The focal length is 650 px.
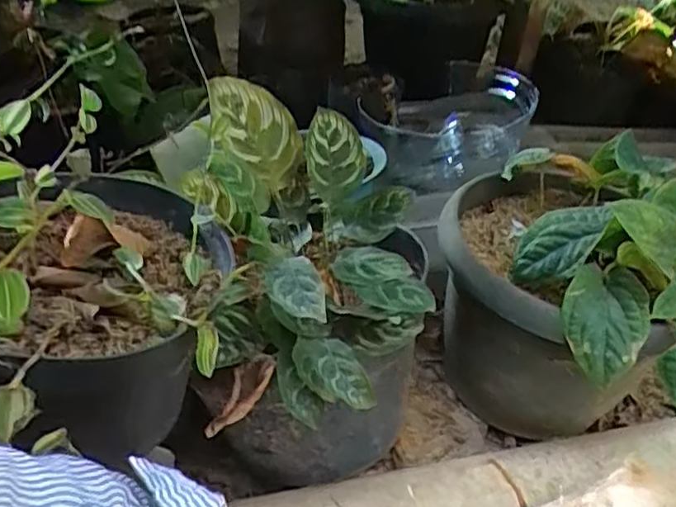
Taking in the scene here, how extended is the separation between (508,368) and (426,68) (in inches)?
28.44

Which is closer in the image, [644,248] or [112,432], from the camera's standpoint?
[112,432]

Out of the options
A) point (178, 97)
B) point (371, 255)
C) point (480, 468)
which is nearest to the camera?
point (371, 255)

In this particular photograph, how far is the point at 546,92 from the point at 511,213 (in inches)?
31.58

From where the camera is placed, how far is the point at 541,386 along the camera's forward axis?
54.7 cm

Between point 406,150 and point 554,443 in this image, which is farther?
point 406,150

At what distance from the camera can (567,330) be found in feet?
1.563

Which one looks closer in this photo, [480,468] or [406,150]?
[480,468]

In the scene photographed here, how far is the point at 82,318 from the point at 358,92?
76.0cm

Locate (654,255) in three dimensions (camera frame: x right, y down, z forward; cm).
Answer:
(22.9, 0.2, 46.2)

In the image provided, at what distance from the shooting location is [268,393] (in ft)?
1.476

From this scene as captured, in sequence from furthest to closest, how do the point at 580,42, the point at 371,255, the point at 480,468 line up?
the point at 580,42, the point at 480,468, the point at 371,255

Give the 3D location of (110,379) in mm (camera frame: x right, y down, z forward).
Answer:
(-110, 61, 322)

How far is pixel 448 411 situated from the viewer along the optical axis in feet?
2.077

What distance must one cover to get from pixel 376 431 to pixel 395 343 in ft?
0.374

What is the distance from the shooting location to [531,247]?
538 millimetres

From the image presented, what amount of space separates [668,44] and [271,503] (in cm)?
107.8

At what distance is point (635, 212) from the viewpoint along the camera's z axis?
0.459 m

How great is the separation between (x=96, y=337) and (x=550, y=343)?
324 millimetres

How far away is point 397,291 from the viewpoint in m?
0.425

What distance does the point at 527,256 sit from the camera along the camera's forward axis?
0.538 metres

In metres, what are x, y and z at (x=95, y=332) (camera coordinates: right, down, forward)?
(-0.130, 0.042, 0.359)

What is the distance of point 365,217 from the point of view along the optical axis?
526 mm
